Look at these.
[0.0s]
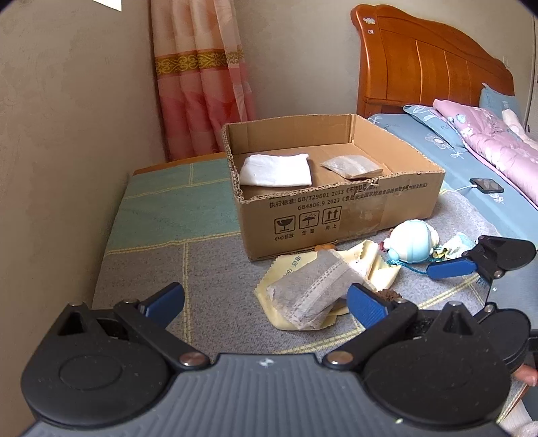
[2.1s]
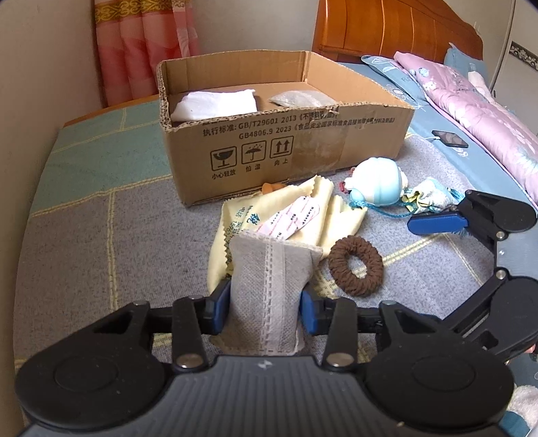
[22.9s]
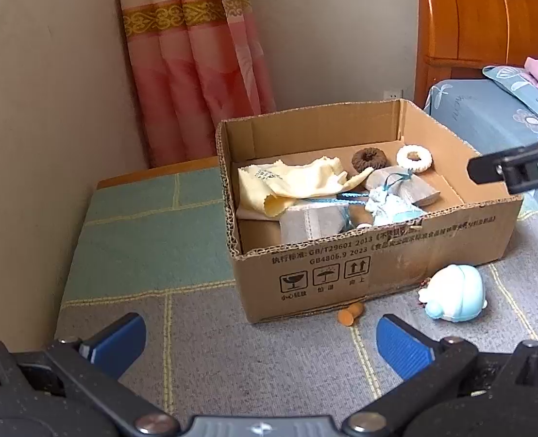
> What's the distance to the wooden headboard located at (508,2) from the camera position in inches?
Depth: 38.5in.
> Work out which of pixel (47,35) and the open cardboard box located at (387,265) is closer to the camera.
The open cardboard box located at (387,265) sits closer.
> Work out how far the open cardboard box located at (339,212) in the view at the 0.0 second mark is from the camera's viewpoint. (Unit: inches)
Somewhere near 9.7in.
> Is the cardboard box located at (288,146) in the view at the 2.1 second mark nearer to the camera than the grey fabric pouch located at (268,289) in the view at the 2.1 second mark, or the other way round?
The grey fabric pouch is closer to the camera.
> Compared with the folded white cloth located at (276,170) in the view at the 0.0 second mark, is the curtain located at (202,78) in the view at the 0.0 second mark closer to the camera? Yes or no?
no
